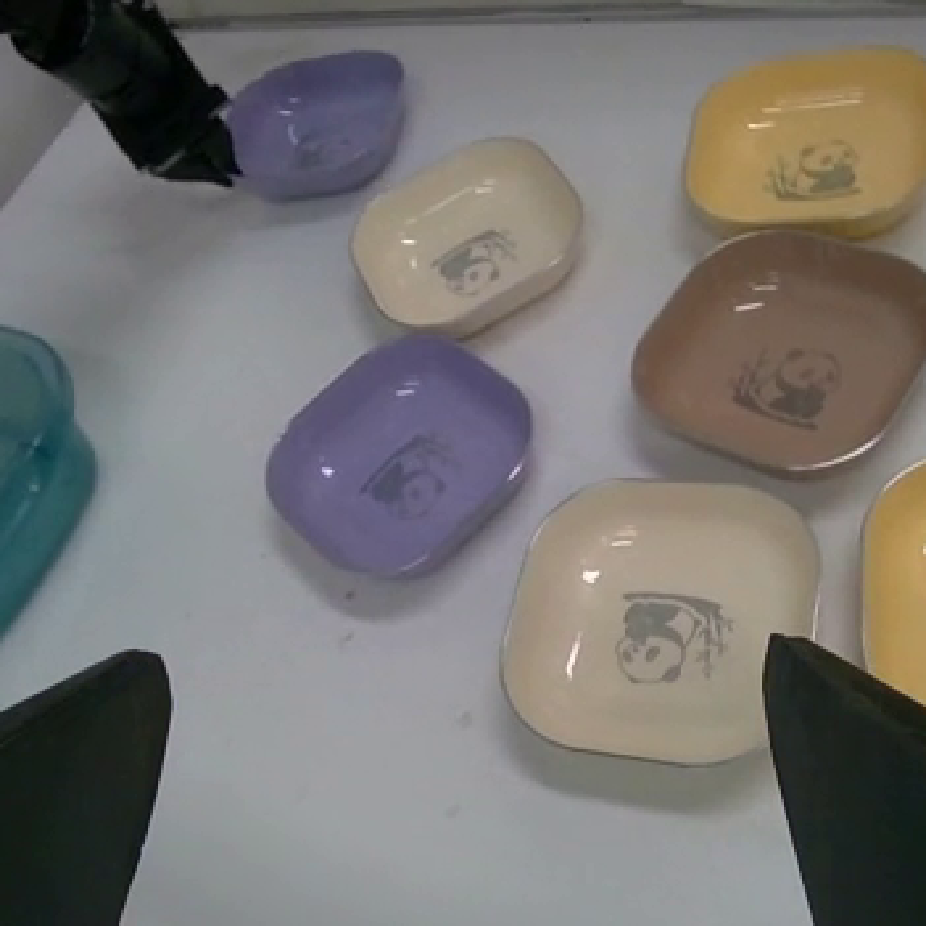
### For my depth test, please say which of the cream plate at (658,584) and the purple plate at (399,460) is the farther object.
The purple plate is deeper.

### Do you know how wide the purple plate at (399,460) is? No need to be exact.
Around 142 mm across.

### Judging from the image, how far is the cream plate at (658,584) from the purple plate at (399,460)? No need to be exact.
Just about 181 mm.

